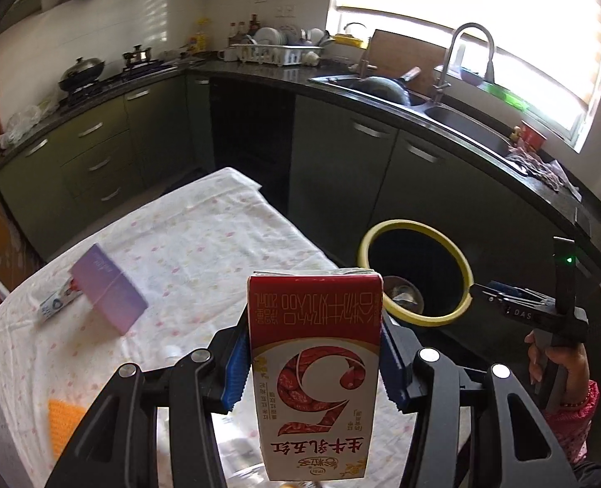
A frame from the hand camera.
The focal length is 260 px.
Q1. The trash bin seen at (417,270) is less than 100 cm from camera, true?
A1. Yes

Q2. The purple box seen at (107,293) — depth in centimetres? Number only.
A2. 20.9

Q3. Compare the depth of the surface at (134,331) and the table seen at (197,262); which is closer to the camera?
A3. surface at (134,331)

Q4. how far away is the surface at (427,366) from the camera in this shot
Answer in centimetres. Number only.
A4. 6.7

Q5. How far does the camera sit from the surface at (114,381) in centimetres? Number only.
A5. 5.6

